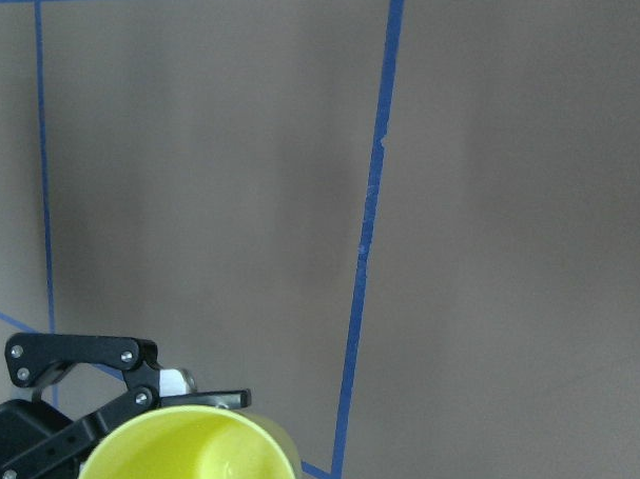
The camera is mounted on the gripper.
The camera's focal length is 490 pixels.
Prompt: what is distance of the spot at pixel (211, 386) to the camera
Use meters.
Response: Approx. 0.475 m.

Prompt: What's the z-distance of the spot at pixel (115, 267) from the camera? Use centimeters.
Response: Approx. 51.2 cm.

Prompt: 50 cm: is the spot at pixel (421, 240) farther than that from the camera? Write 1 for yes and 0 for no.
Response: 0

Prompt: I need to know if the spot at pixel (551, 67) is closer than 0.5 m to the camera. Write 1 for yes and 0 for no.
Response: 1

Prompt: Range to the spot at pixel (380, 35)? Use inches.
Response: Approx. 12.9 in.

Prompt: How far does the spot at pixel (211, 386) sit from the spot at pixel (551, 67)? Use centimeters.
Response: Approx. 39.3 cm.

